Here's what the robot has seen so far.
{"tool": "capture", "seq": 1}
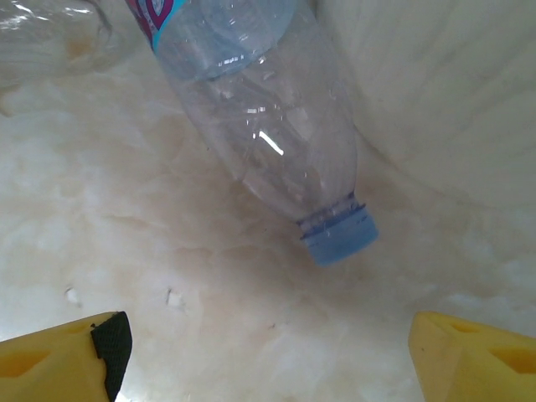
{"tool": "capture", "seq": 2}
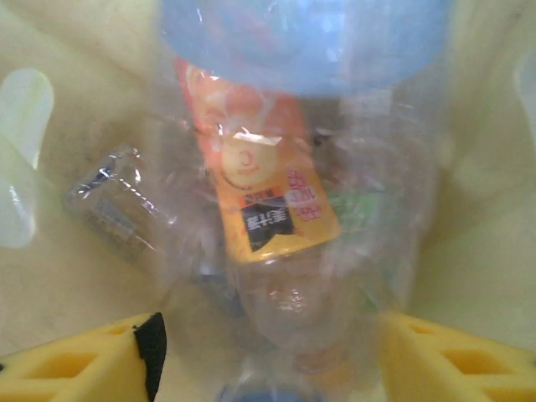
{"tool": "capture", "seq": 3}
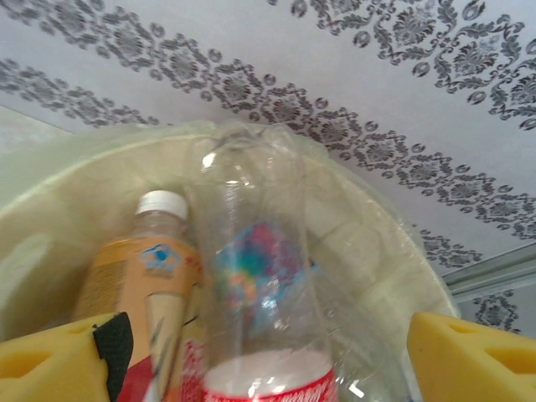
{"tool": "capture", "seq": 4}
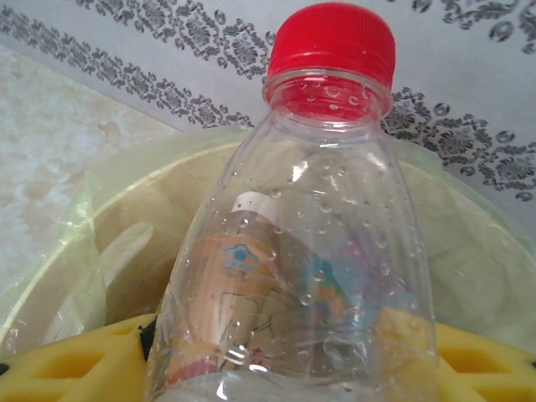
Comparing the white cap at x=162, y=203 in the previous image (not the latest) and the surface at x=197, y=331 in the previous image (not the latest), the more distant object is the white cap at x=162, y=203 in the previous image (not the latest).
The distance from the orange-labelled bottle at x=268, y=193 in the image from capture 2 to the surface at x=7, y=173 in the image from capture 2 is 12.1 cm.
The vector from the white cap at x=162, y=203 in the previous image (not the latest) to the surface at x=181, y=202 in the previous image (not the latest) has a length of 1.3 cm.
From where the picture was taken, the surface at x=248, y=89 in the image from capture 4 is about 39.9 cm away.
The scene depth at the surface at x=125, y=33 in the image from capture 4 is 42.5 cm.
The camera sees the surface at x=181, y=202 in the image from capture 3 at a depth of 21.6 cm.
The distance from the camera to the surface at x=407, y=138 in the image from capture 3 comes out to 35.5 cm.
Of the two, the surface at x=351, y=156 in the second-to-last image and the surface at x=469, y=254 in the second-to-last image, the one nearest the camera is the surface at x=351, y=156 in the second-to-last image.
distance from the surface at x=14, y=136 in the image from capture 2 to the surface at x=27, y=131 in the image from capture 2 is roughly 0.8 cm
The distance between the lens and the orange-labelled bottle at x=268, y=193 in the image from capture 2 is 11.5 cm.
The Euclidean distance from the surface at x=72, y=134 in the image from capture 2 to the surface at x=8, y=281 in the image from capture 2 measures 8.7 cm.
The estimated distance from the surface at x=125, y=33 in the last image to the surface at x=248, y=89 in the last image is 18.5 cm.
